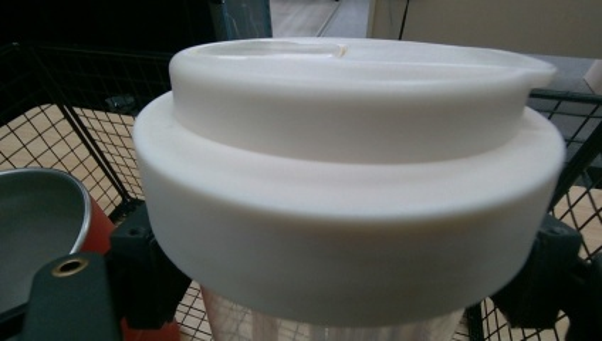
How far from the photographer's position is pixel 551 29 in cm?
130.7

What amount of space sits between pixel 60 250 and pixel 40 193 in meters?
0.030

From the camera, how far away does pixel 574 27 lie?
130.0cm

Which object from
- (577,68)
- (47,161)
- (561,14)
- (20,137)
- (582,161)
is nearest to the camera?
(582,161)

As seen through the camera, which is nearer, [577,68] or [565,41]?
[565,41]

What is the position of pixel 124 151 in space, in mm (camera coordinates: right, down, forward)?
(-211, -23, 367)

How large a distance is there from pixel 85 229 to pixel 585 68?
2444 millimetres

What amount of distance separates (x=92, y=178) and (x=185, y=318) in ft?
0.690

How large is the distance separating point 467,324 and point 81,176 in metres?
0.395

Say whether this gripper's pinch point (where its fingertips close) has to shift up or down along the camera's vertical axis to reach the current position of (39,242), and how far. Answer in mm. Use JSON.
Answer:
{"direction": "down", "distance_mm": 29}

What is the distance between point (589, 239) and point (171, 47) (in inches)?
52.25

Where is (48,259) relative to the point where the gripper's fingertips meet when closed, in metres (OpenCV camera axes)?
(-0.132, 0.037, 0.038)

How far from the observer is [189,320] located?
225 millimetres

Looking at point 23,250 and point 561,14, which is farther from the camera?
point 561,14

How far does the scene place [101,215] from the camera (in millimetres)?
124

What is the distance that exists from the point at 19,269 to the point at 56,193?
44 mm

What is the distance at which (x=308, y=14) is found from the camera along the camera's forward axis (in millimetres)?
2495

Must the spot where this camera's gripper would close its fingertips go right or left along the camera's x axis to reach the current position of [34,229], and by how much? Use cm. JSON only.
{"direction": "left", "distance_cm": 13.7}

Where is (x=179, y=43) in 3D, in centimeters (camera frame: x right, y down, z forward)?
(-47.8, -50.2, 121.6)

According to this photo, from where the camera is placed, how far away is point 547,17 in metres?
1.277

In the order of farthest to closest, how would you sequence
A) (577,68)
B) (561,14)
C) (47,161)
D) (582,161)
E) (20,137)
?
(577,68), (561,14), (20,137), (47,161), (582,161)

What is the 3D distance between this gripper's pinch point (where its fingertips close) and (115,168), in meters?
0.316

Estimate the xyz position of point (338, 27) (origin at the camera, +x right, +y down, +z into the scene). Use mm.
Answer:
(282, -1051, 2270)

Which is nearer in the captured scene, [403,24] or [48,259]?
[48,259]

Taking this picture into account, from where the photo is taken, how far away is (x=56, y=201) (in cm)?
14.3

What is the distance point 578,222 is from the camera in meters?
0.269

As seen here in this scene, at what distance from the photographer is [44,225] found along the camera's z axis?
14.8 cm
